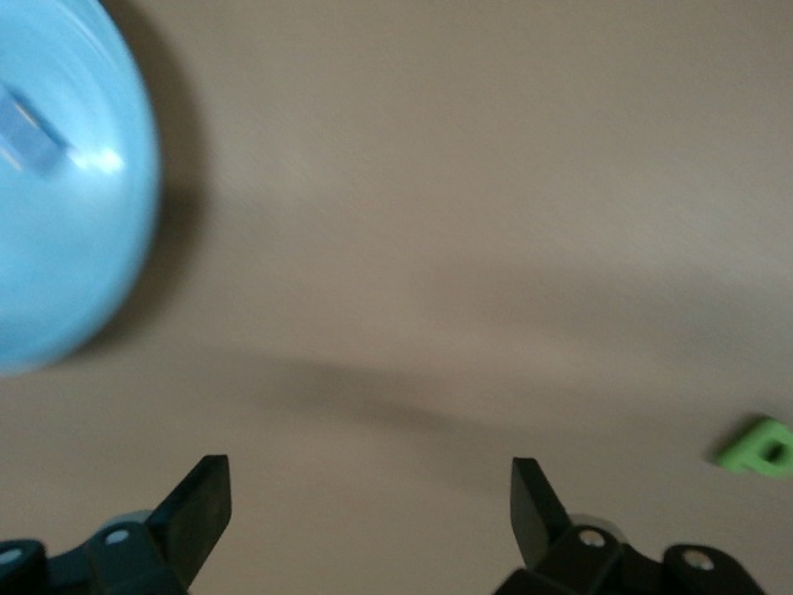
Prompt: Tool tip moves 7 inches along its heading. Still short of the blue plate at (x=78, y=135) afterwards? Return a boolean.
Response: False

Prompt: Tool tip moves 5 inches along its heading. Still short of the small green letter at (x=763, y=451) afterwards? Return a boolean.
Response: False

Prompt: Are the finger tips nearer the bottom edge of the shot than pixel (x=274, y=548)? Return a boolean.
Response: False

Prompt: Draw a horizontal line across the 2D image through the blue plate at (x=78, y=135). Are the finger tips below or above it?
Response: Below

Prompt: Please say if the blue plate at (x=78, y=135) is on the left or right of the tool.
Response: left

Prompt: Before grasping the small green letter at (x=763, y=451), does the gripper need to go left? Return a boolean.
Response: False

